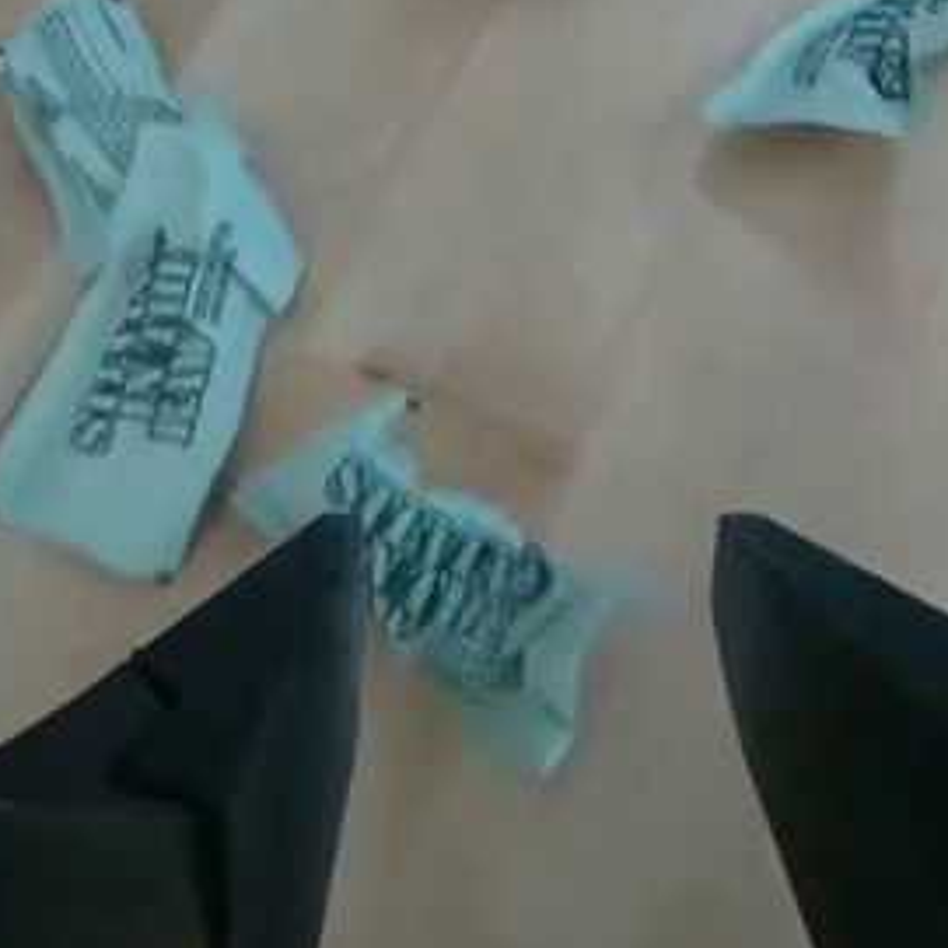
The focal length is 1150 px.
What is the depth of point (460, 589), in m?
0.132
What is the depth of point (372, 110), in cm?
18.3
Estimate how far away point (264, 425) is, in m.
0.156
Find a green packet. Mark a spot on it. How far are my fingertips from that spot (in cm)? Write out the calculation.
Where the fingertips would meet: at (569, 576), depth ~ 10.9 cm
Green packet: at (446, 571), depth ~ 13.3 cm
Forward = object depth - fingertip depth = 13.3 - 10.9 = 2.4 cm
Right of the fingertips ~ -1.2 cm
Down from the fingertips ~ 0.4 cm
Straight-line distance = sqrt(forward**2 + right**2 + down**2) = sqrt(2.4**2 + (-1.2)**2 + 0.4**2) = 2.7 cm
